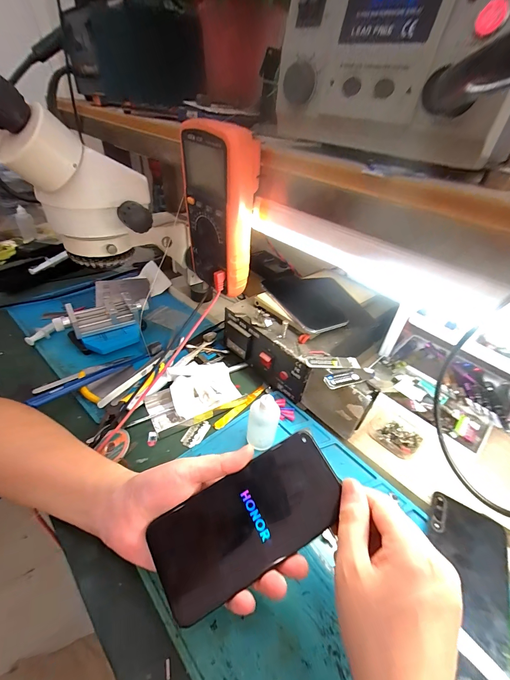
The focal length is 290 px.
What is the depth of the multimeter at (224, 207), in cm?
34.8
